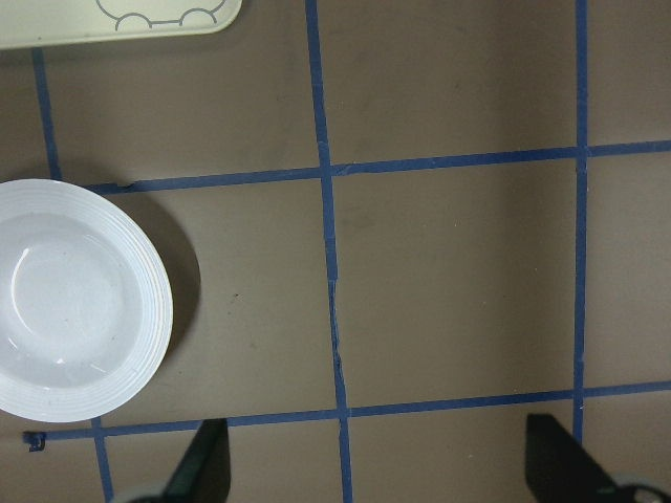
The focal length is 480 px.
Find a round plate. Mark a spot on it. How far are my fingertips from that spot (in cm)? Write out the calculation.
Where the fingertips would meet: pixel (374, 430), depth ~ 16.0 cm
Round plate: pixel (74, 300), depth ~ 45.7 cm
Ahead = object depth - fingertip depth = 45.7 - 16.0 = 29.7 cm
Right of the fingertips ~ -26.3 cm
Down from the fingertips ~ -1.1 cm
Distance = sqrt(ahead**2 + right**2 + down**2) = sqrt(29.7**2 + (-26.3)**2 + (-1.1)**2) = 39.7 cm
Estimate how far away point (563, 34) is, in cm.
43.3
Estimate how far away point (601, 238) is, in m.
0.47
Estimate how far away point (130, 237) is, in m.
0.42
